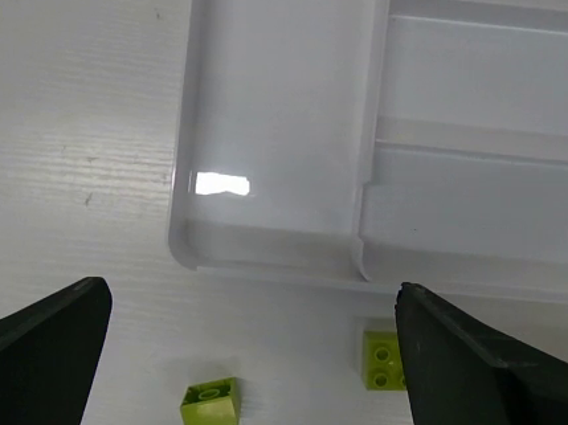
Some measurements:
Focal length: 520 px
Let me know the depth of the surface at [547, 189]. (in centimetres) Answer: 32.3 centimetres.
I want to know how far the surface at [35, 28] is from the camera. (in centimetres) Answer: 31.3 centimetres.
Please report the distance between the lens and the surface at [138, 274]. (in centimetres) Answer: 32.3 centimetres.
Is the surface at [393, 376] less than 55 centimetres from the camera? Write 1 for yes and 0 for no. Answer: 1
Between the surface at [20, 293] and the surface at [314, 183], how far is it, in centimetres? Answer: 19.8 centimetres.
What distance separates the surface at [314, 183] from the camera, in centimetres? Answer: 32.1 centimetres.
